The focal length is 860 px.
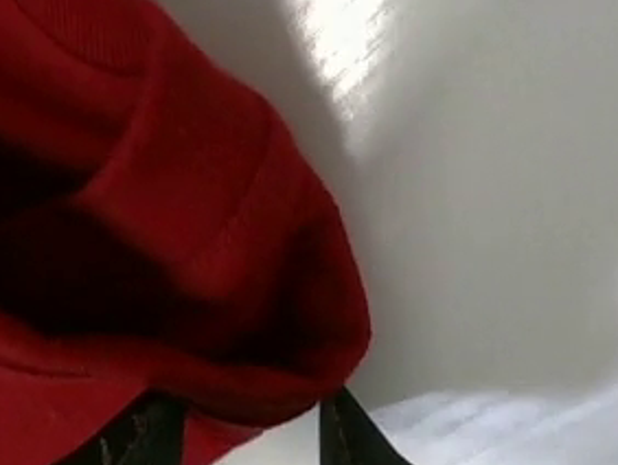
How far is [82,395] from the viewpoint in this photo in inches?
5.89

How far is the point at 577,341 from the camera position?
129mm

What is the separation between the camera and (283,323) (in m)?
0.14

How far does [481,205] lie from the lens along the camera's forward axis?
4.90 inches

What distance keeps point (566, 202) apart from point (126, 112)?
0.211 ft

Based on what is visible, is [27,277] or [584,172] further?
[27,277]

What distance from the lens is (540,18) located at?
0.364 ft

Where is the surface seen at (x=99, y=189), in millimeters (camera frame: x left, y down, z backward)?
(31, -6, -126)

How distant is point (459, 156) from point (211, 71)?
1.44 inches

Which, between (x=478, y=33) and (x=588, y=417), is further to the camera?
(x=588, y=417)

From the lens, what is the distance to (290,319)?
0.14m

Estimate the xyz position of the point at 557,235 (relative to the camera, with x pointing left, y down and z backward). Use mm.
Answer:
(-35, 1, -123)

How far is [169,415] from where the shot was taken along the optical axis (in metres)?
0.14

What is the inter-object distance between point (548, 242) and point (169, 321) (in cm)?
5.8

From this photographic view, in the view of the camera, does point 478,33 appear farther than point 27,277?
No

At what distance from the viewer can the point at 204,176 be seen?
4.85 inches

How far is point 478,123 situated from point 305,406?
2.02 inches

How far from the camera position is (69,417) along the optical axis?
155 millimetres

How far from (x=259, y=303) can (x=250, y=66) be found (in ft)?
0.12

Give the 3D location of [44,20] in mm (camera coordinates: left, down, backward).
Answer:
(38, -31, -125)
